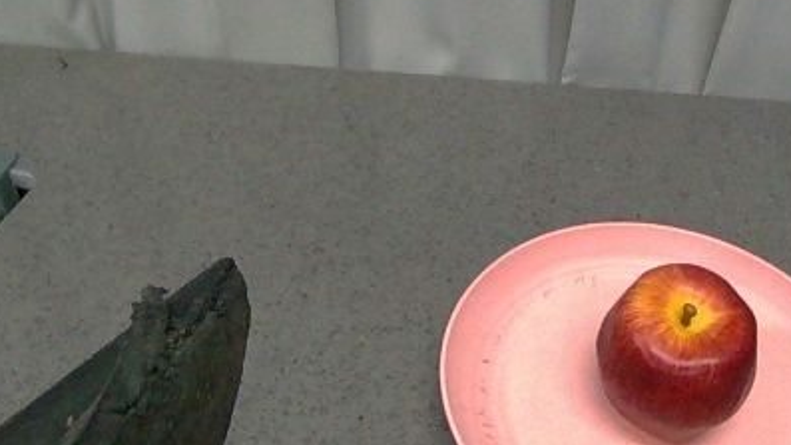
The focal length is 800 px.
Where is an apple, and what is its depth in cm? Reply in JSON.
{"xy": [678, 342], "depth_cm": 37.0}
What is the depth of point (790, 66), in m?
0.696
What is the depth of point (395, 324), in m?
0.468
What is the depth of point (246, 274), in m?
0.496
